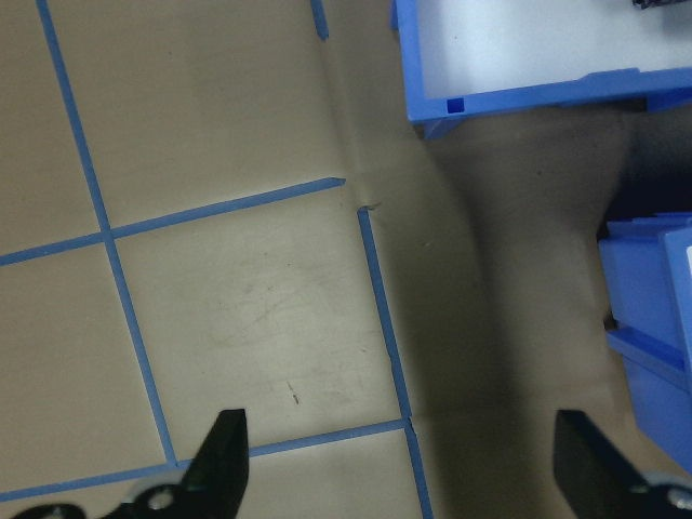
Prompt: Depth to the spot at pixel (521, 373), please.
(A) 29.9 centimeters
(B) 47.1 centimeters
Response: (B)

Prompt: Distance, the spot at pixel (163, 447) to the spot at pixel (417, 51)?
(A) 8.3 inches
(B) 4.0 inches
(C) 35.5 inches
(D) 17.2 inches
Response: (D)

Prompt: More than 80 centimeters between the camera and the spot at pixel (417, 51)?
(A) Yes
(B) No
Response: (B)

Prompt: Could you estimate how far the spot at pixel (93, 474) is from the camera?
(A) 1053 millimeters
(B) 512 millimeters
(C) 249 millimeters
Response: (B)

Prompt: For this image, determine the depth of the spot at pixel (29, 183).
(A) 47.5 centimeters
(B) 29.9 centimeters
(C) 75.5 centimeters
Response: (A)

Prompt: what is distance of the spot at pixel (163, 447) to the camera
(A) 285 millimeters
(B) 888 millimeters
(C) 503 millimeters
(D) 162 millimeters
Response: (C)

